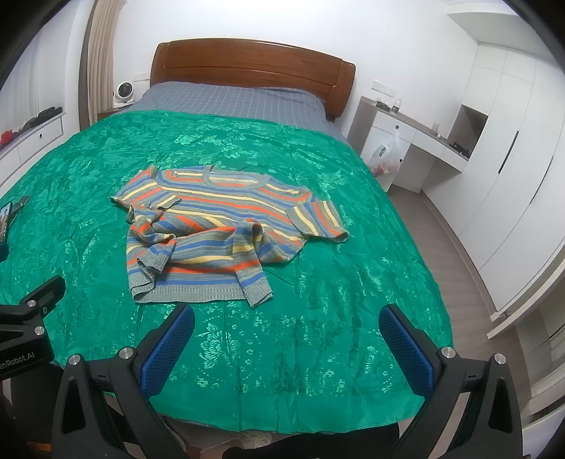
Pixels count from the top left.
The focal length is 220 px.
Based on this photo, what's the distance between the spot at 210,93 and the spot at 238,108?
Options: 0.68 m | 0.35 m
0.35 m
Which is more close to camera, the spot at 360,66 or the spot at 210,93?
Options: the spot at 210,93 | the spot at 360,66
the spot at 210,93
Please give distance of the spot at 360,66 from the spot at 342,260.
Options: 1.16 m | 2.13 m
2.13 m
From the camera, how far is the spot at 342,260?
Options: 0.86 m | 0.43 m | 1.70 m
0.43 m
